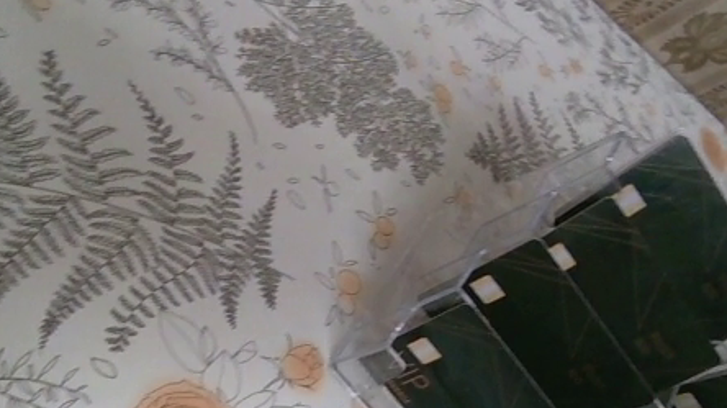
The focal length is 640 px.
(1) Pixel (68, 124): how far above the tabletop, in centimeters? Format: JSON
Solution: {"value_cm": 0.0}
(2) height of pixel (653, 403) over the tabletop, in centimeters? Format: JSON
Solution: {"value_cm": 7.4}
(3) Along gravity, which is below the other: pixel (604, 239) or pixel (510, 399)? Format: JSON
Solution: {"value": "pixel (510, 399)"}
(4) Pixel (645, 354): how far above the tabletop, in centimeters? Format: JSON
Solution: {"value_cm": 7.6}
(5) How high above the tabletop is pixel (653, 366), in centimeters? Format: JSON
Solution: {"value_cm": 7.7}
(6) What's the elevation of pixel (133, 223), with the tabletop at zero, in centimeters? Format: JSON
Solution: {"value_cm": 0.0}
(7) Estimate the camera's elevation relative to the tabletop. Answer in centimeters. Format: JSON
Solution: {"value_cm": 20.3}
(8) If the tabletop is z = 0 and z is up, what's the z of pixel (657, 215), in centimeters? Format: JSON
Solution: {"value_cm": 9.4}
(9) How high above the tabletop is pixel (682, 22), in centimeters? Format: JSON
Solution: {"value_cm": 1.7}
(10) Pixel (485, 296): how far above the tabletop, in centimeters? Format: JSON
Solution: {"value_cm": 4.8}
